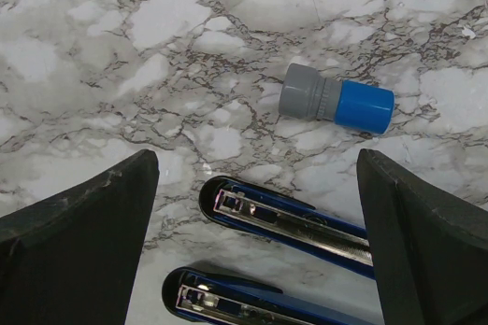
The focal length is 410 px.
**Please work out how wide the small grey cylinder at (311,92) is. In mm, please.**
33 mm

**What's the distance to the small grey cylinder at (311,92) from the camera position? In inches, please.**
9.2 in

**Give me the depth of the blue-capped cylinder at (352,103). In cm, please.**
23.3 cm

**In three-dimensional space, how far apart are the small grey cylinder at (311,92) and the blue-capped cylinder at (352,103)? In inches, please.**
1.0 in

